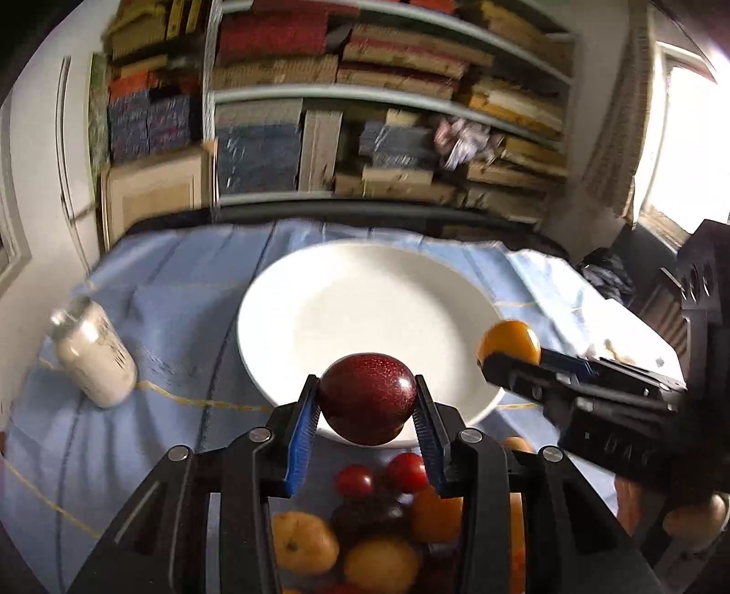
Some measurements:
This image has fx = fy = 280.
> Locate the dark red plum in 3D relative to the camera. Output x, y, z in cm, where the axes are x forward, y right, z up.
(10.0, 0.1, -3.2)
